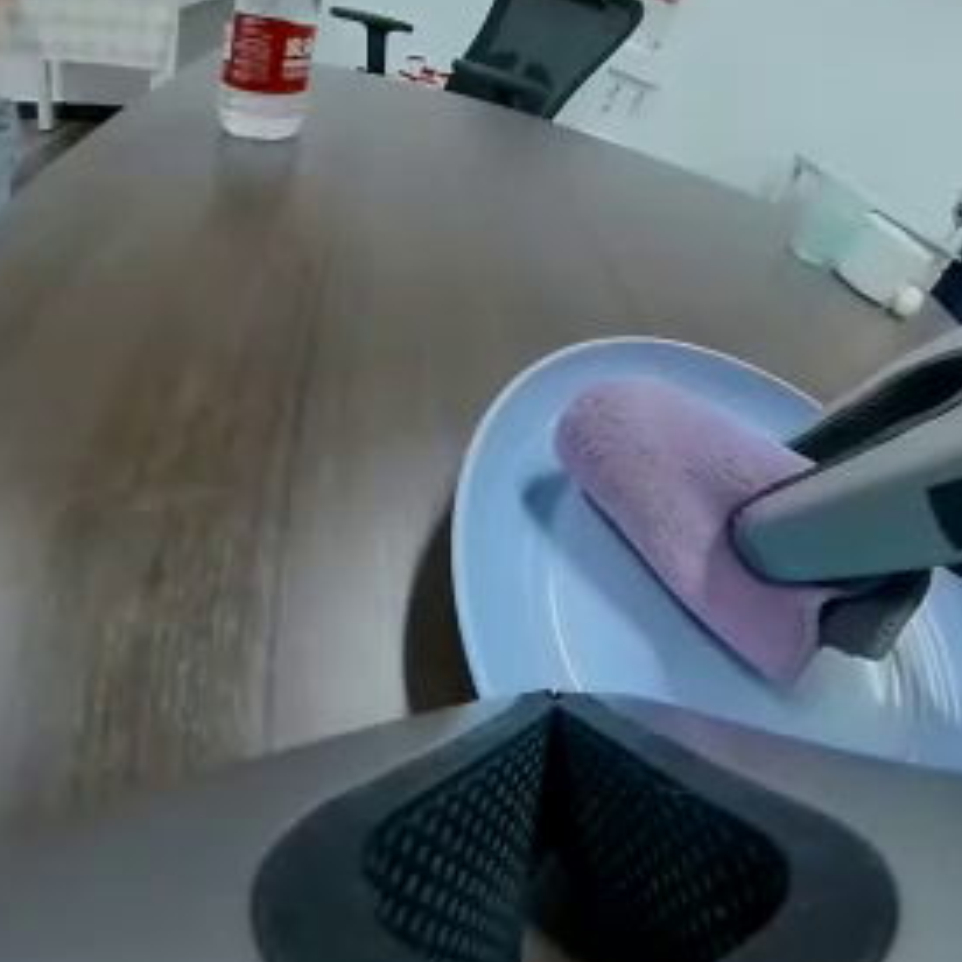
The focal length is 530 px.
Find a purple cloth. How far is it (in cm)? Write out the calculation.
Location: (669, 491)
Opposite edges: (654, 569), (778, 445)
Span in pixels = √((778 − 654)² + (569 − 445)²) = 175 px
Physical span ≈ 5.6 cm
Depth = focal length × physical span ÷ span in pixels = 530 × 5.6 ÷ 175 = 17.0 cm
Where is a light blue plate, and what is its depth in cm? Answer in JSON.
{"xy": [519, 536], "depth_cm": 17.2}
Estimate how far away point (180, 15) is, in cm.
100.3
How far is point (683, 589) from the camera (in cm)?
16.1
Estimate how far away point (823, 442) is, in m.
0.17
